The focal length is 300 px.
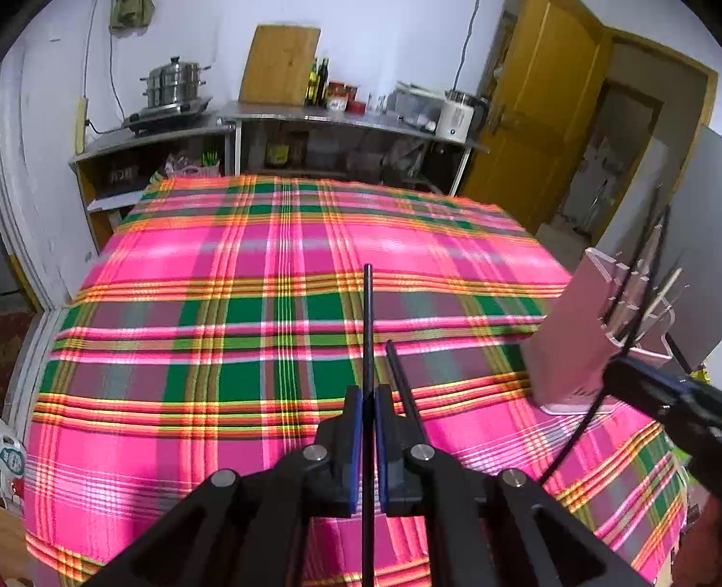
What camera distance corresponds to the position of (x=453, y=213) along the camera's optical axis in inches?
21.05

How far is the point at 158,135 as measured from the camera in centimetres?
77.5

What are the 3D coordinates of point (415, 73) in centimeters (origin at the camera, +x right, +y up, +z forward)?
(28.1, 119.4, 126.5)

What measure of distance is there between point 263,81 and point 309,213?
118.7 centimetres

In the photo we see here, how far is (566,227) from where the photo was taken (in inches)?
115.91

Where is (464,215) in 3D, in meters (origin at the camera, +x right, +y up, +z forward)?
(0.199, 0.154, 0.542)

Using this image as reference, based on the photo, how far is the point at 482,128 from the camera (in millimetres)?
1222

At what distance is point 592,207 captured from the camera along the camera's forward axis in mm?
2871

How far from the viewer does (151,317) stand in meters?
0.234

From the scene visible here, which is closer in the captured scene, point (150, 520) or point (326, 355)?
point (150, 520)

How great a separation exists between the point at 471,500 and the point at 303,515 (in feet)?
0.133

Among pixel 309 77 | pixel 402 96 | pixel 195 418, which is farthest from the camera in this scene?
pixel 402 96

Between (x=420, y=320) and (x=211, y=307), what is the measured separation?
8.17 inches

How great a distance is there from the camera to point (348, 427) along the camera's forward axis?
8.8 cm

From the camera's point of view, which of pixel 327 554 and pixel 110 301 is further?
pixel 110 301

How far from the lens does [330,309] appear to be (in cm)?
28.3

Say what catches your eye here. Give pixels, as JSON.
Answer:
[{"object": "thin black chopstick", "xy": [368, 322]}]

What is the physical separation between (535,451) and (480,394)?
0.078 m
